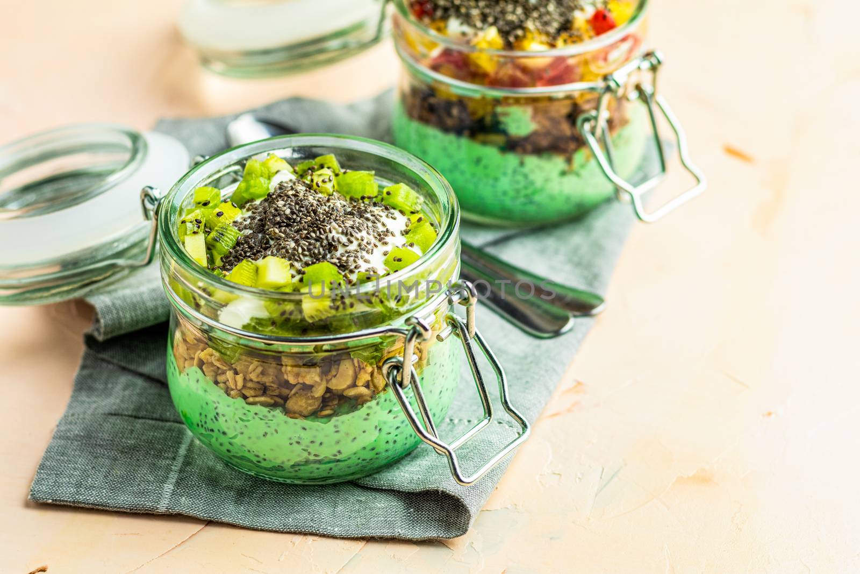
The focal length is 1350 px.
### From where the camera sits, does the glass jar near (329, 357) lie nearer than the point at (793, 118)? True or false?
true

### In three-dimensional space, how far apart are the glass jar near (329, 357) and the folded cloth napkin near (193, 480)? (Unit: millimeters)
67 mm

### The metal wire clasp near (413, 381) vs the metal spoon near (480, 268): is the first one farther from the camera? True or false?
false

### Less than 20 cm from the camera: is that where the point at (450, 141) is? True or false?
false

